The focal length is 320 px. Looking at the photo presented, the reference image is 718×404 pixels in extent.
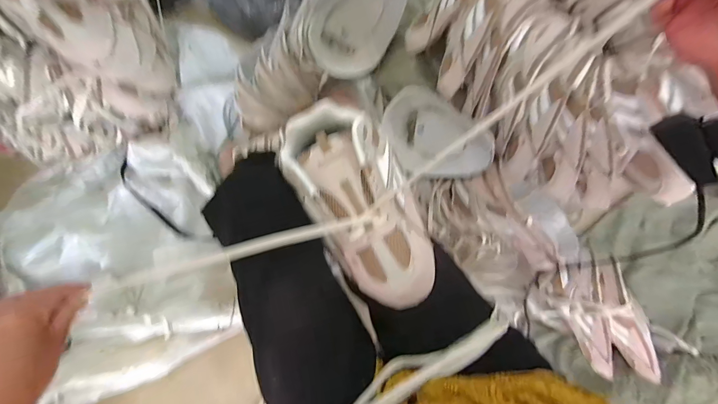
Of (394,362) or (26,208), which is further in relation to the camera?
(26,208)

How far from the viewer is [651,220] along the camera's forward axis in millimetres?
736

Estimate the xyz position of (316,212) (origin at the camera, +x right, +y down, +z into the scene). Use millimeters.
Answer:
(-49, 12, 367)

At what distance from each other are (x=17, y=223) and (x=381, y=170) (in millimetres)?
884

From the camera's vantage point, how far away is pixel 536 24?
0.462 metres

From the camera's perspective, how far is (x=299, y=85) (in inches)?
27.30

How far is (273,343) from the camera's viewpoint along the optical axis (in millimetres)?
329

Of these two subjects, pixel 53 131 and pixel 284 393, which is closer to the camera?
pixel 284 393

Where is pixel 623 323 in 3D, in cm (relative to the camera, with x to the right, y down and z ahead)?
(47.2, 21.7, 57.1)

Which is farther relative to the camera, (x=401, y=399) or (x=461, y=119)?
(x=461, y=119)

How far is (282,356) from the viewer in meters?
0.326

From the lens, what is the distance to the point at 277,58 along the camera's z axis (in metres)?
0.677

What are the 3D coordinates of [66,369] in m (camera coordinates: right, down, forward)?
(-0.595, 0.342, 0.652)

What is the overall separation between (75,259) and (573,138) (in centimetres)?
97.4

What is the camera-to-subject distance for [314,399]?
0.326 metres

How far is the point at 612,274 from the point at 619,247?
0.131 m

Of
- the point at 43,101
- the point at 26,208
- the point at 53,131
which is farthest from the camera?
the point at 26,208

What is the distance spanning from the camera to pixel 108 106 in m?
0.576

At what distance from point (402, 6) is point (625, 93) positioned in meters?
0.409

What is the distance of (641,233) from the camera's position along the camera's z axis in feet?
2.484

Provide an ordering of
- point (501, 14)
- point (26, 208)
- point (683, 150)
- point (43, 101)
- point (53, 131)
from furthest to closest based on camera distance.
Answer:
1. point (26, 208)
2. point (53, 131)
3. point (43, 101)
4. point (501, 14)
5. point (683, 150)

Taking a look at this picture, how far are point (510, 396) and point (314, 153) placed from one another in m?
0.322

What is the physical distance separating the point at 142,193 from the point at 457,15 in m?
0.729
